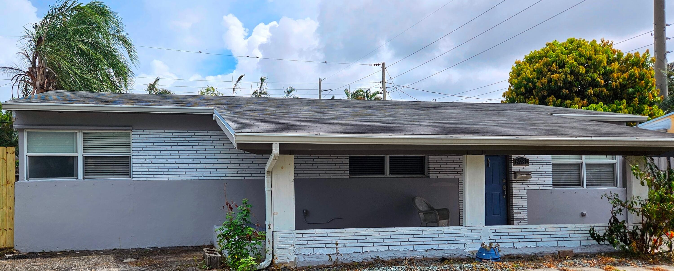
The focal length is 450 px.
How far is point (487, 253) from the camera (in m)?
6.539
